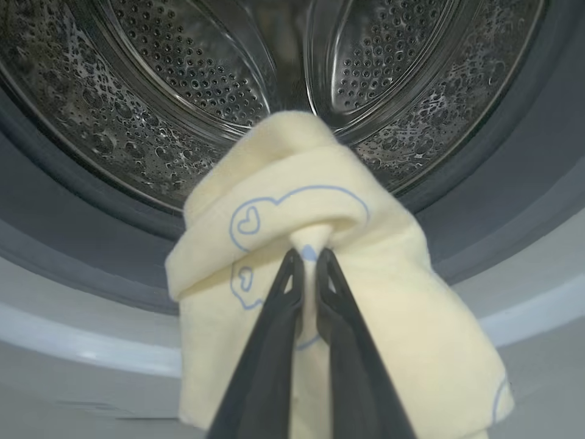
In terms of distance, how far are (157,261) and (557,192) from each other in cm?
23.8

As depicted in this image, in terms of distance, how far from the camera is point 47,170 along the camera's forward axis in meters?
0.185

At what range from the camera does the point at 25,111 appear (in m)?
0.177

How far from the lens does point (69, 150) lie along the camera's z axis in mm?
205

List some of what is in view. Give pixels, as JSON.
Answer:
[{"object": "grey gasket", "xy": [11, 214]}, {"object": "garment", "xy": [286, 182]}, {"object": "drum", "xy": [176, 79]}]

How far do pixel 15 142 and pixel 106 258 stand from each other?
0.082 m

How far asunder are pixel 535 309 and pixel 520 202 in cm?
10.5

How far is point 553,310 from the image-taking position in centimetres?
18.5

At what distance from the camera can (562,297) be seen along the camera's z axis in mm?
179

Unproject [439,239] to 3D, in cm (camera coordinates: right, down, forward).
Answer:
(9.1, 1.3, 18.0)

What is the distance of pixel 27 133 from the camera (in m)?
0.177

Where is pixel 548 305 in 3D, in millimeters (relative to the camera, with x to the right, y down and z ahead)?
(171, 58, 187)

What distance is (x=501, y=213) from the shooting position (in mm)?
147

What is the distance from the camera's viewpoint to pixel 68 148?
0.670 ft
